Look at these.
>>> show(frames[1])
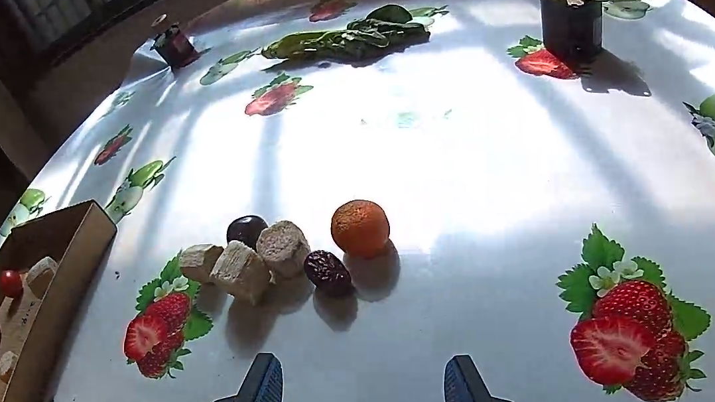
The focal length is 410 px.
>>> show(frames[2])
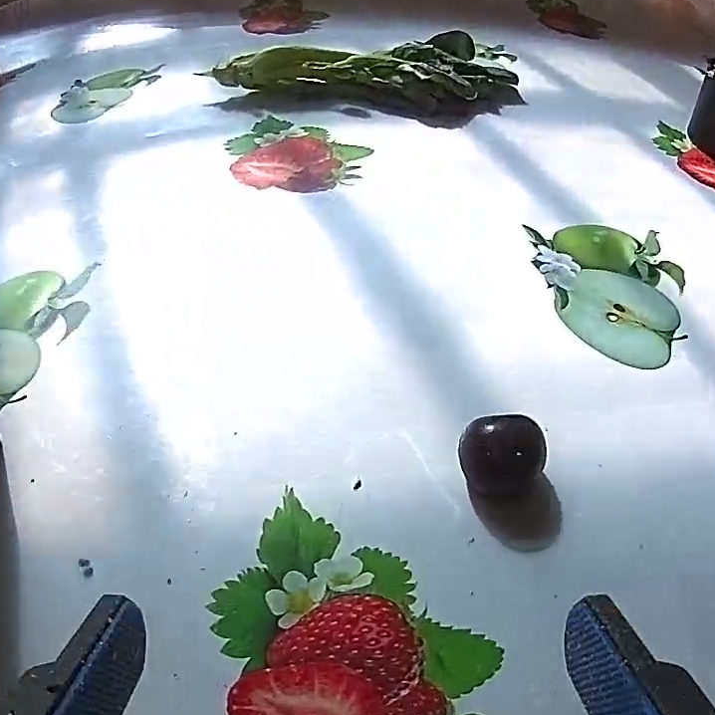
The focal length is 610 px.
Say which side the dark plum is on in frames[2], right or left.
Right

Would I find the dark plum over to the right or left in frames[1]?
Left

